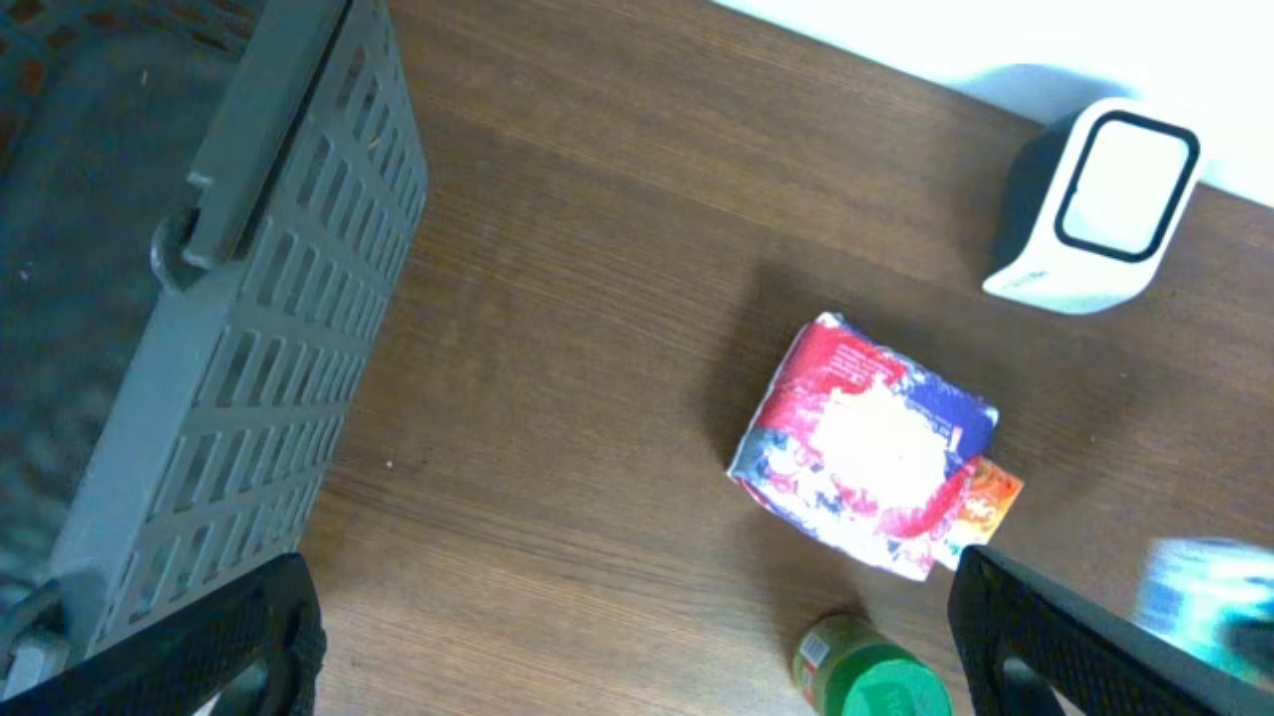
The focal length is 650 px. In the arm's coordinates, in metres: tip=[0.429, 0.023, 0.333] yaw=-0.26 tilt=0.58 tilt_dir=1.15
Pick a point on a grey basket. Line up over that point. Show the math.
Grey basket: at (213, 156)
Where the gripper would land: (586, 467)
Gap right in the image ≈ -0.104 m
Gap up in the image ≈ 0.093 m
Image right, in the arm's axes = (cos(yaw), sin(yaw)) = (cos(-0.26), sin(-0.26)) = (0.966, -0.257)
Image up, in the arm's axes = (-sin(yaw), cos(yaw)) = (0.257, 0.966)
Move = gap right × image right + gap up × image up = -0.104 × (0.966, -0.257) + 0.093 × (0.257, 0.966) = (-0.077, 0.117) m
Goal = tip + move = (0.429, 0.023) + (-0.077, 0.117) = (0.352, 0.140) m
Length of the move = √((-0.077)² + 0.117²) = 0.140 m
Lined up already (within 0.02 m)? 0.140 ≥ 0.02, so no
